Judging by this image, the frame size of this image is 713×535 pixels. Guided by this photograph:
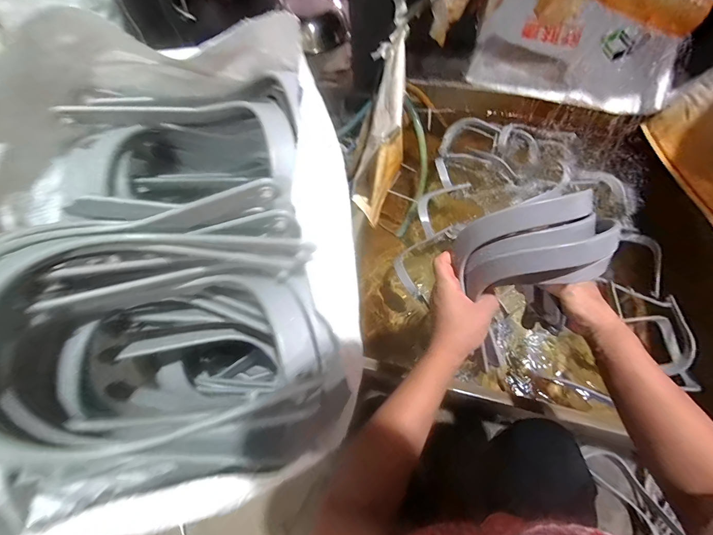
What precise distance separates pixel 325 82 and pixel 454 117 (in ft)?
1.559

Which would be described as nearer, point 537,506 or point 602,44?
point 537,506

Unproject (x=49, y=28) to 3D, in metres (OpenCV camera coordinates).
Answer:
(-0.240, -0.187, 0.255)

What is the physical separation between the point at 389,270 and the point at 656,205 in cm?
69.7

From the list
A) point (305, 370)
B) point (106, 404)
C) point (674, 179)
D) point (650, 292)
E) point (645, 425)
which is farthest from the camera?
point (674, 179)

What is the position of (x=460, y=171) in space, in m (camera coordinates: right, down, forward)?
(0.309, -0.282, 0.948)

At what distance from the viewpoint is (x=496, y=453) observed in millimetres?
473

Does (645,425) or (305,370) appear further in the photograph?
(645,425)

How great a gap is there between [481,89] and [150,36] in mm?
1014

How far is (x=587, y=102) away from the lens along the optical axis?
91.9cm

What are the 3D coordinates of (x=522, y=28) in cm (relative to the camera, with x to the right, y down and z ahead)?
(49.1, -70.6, 94.7)

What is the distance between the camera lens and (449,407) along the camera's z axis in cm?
51.7

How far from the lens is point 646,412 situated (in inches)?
14.05

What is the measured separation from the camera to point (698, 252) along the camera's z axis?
2.300 feet

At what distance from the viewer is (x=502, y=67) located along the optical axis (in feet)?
3.168

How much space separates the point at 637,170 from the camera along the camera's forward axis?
2.871 feet

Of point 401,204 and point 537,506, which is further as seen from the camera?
point 401,204

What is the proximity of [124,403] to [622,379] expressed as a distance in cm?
54.9

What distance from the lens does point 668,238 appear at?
0.750 m

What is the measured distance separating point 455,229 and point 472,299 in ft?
1.715

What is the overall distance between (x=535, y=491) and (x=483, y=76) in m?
1.048

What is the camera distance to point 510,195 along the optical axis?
0.878 m

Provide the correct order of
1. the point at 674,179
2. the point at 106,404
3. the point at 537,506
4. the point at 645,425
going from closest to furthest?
the point at 106,404
the point at 645,425
the point at 537,506
the point at 674,179
